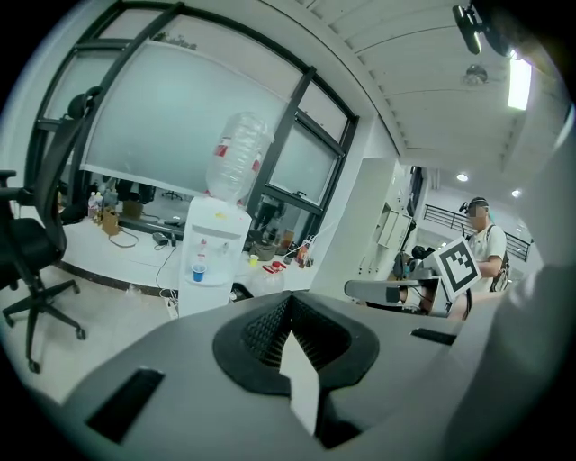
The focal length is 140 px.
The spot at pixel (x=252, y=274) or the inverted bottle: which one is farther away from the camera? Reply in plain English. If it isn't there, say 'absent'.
The more distant is the spot at pixel (x=252, y=274).

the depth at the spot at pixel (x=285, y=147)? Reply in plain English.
1.30 m.

